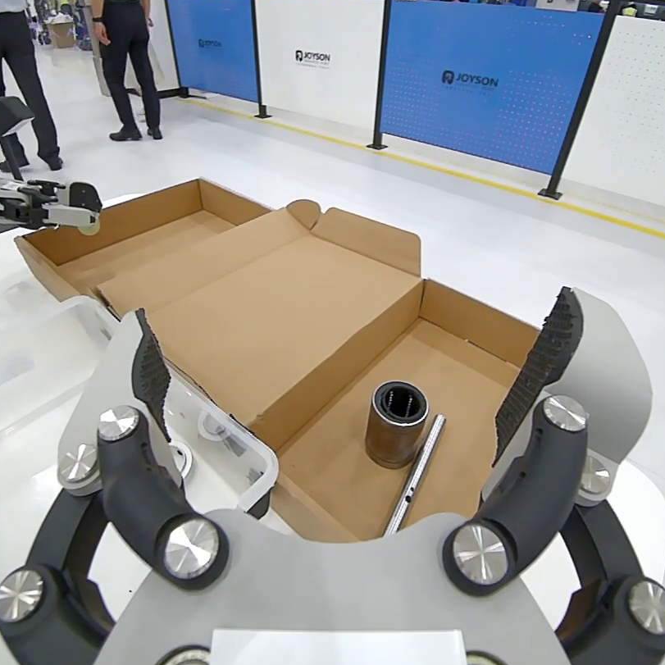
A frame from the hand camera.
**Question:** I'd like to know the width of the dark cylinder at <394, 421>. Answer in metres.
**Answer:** 0.047

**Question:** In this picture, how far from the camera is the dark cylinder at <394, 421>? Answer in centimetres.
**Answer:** 33.9

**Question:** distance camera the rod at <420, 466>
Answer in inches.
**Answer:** 14.5

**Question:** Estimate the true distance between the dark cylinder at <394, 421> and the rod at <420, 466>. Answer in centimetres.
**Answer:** 6.6

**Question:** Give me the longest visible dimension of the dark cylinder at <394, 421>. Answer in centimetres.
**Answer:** 8.1

